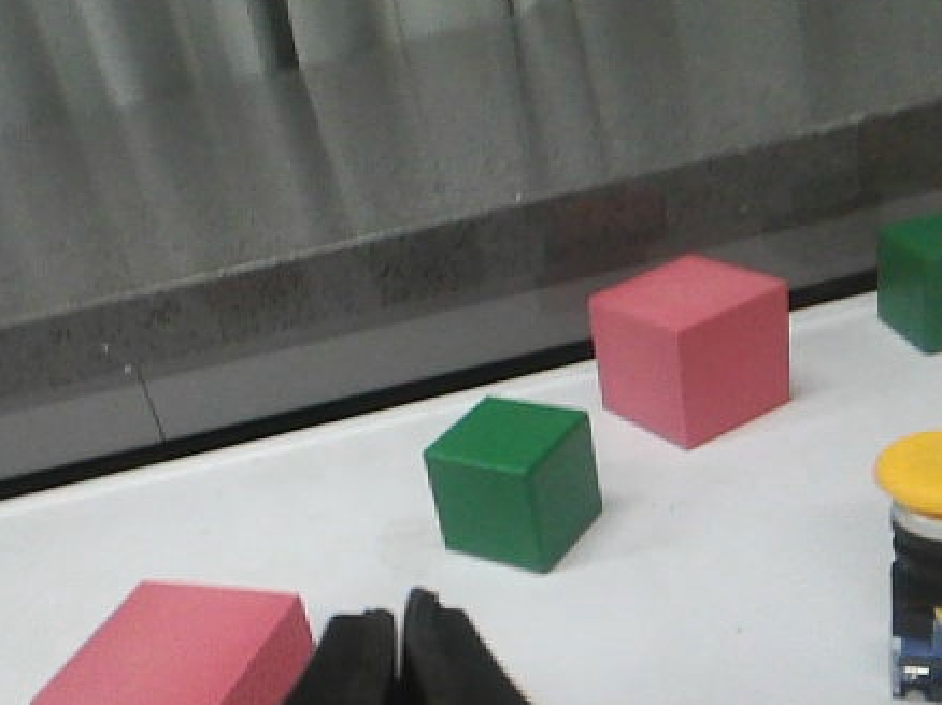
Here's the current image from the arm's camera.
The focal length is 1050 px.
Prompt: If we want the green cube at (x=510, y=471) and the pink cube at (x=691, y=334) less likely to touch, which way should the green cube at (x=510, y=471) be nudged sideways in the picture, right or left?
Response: left

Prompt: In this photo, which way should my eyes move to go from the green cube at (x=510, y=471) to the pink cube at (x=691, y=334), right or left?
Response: right

